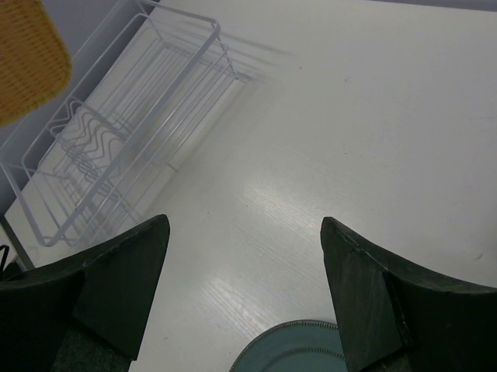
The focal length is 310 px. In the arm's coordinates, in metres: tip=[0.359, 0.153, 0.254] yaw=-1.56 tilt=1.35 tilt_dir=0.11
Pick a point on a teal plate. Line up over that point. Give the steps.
Teal plate: at (297, 345)
Going straight down, the gripper lands at: (338, 285)
Offset right in the picture: about -0.050 m
Offset up in the picture: about -0.061 m
Picture right, in the arm's axes = (cos(yaw), sin(yaw)) = (cos(-1.56), sin(-1.56)) = (0.011, -1.000)
Picture up, in the arm's axes = (-sin(yaw), cos(yaw)) = (1.000, 0.011)
Move = offset right * picture right + offset up * picture up = -0.050 * (0.011, -1.000) + (-0.061) * (1.000, 0.011) = (-0.062, 0.049) m
Target = tip + move = (0.359, 0.153) + (-0.062, 0.049) = (0.297, 0.202) m
Length of the move = sqrt((-0.062)^2 + 0.049^2) = 0.079 m
Lined up already (within 0.02 m)? 0.079 >= 0.02, so no
